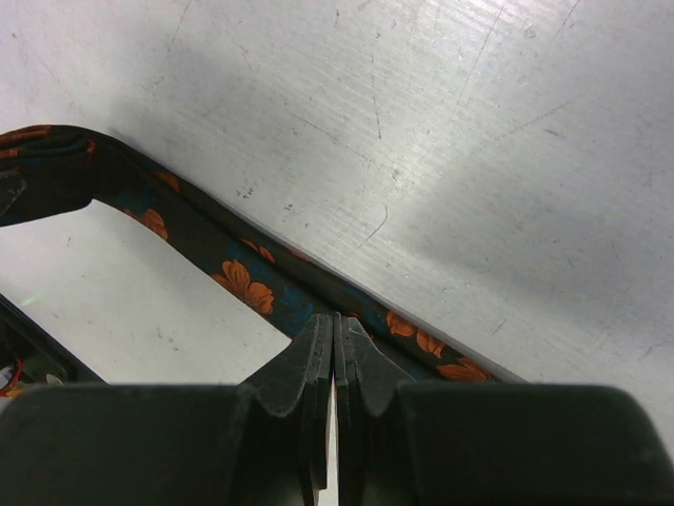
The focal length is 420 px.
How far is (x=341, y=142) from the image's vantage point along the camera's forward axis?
0.177 metres

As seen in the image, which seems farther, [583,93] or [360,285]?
[360,285]

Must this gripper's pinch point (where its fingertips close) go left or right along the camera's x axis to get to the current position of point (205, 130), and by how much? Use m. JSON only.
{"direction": "left", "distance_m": 0.062}

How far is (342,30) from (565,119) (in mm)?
87

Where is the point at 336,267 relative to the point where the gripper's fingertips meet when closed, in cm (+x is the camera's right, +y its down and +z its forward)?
(0.4, -1.1, 5.6)

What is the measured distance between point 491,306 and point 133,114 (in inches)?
8.22

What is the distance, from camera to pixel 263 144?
0.195 m

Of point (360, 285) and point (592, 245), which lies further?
point (360, 285)

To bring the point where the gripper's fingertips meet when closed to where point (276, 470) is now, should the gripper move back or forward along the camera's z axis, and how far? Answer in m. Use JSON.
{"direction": "back", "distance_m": 0.109}

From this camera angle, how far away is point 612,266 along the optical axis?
0.487ft

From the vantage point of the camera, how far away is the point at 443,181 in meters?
0.164

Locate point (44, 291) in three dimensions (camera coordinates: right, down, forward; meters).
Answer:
(-0.254, 0.035, 0.359)

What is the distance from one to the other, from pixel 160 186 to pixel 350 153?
0.373 ft

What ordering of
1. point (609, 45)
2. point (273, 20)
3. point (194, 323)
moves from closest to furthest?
point (609, 45) → point (273, 20) → point (194, 323)

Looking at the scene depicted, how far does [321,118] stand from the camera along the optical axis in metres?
0.177

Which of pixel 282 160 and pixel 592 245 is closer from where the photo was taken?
pixel 592 245

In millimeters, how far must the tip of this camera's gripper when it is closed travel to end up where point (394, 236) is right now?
52

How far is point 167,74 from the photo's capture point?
0.204m

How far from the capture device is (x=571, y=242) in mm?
152

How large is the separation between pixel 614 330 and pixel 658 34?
3.99 inches

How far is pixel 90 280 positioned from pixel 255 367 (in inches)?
6.13

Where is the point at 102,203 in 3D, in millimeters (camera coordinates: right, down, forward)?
(-152, -31, 270)

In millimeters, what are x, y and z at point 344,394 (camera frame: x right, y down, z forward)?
(2, 27, 77)

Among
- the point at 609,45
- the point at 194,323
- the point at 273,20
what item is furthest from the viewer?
the point at 194,323

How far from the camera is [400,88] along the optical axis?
0.515 feet

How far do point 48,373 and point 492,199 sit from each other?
446mm

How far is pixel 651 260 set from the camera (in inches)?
5.60
